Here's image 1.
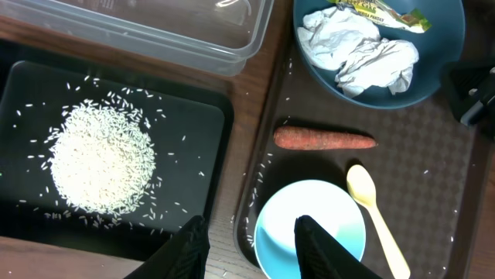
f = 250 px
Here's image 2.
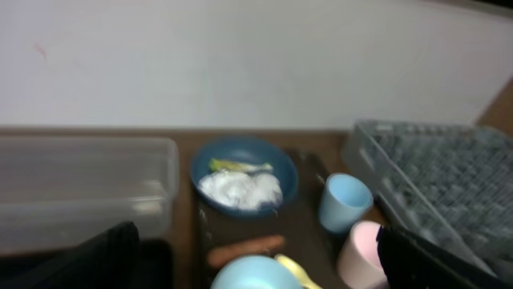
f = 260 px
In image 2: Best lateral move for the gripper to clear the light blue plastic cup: left.
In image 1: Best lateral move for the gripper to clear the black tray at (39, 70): right.
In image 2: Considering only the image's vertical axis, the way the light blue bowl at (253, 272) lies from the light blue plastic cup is down.
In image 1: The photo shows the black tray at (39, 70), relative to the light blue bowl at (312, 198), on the left.
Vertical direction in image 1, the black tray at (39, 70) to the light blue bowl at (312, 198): down.
